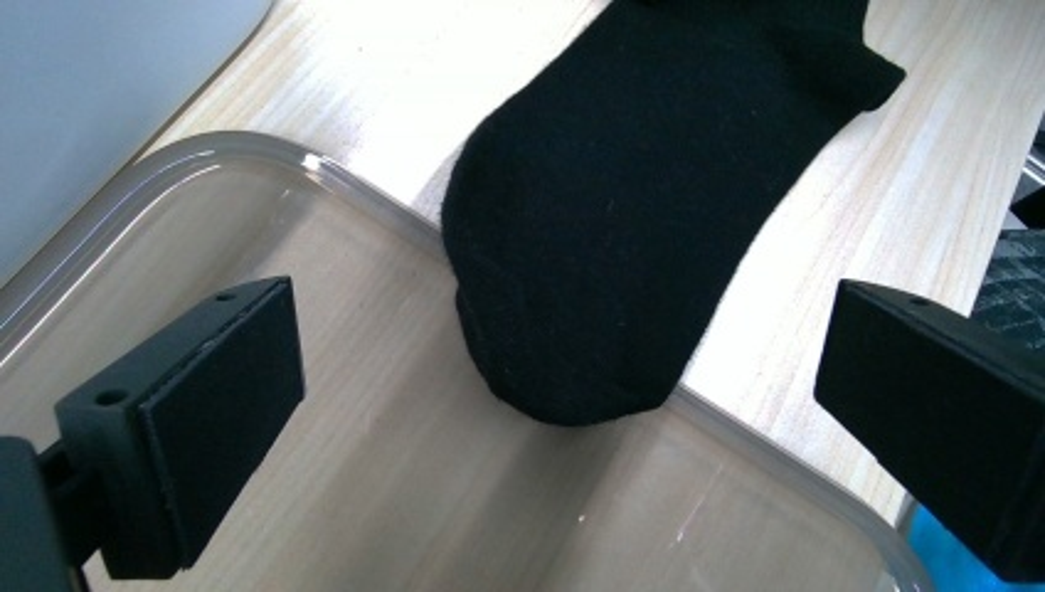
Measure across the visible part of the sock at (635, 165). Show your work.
Physical size ≈ 8.1 cm
Endpoints: (529, 86), (745, 246)
Apparent size = √((745 − 529)² + (246 − 86)²) = 269 px
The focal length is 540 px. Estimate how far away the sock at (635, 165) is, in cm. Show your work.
Distance = focal length × physical size ÷ apparent size = 540 × 8.1 ÷ 269 = 16.3 cm
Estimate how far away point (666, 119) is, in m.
0.165
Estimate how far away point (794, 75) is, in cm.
17.8
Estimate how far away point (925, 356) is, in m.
0.071
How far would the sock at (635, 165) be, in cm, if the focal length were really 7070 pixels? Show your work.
Distance = focal length × physical size ÷ apparent size = 7070 × 8.1 ÷ 269 = 212.9 cm
